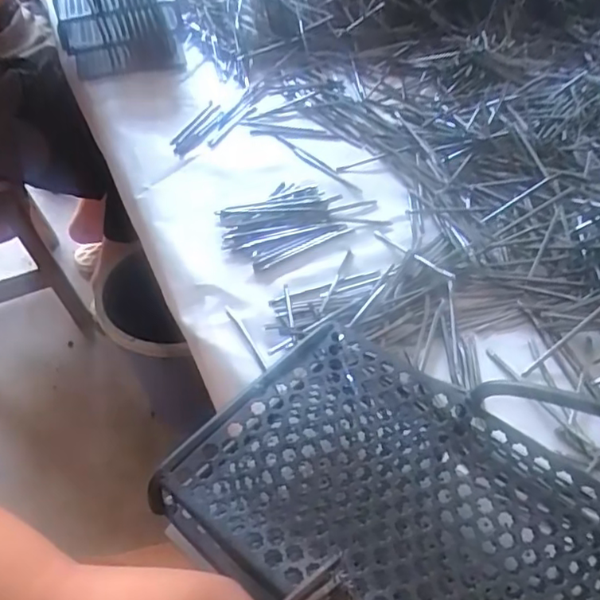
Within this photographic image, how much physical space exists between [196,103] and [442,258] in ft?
1.39

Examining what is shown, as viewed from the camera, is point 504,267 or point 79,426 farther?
point 79,426

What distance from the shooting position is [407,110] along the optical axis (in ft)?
2.34

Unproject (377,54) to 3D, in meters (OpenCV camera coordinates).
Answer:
(0.107, -0.339, 0.805)

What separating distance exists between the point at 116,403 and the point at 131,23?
0.60 metres

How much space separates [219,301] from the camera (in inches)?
19.82

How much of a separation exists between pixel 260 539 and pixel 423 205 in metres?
0.40

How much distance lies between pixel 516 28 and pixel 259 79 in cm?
37.1

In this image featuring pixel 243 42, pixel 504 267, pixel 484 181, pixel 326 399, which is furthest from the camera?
pixel 243 42

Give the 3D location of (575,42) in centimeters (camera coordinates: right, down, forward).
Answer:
(39.7, -37.1, 84.1)

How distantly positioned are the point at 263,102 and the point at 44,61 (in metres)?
0.36

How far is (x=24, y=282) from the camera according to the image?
1036 millimetres

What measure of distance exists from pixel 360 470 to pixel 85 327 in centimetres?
94.8

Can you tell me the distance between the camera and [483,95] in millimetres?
695

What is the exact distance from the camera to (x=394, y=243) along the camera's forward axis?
555 millimetres

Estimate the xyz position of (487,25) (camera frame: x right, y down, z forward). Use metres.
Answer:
(0.270, -0.396, 0.840)

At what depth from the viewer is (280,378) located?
33.9 cm

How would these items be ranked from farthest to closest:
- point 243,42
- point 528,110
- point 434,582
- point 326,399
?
point 243,42, point 528,110, point 326,399, point 434,582

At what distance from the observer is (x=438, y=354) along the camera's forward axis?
0.46 meters

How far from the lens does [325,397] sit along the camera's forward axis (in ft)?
1.08

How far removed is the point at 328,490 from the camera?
0.962 ft

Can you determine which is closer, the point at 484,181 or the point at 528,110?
the point at 484,181

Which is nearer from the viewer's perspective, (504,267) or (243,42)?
(504,267)
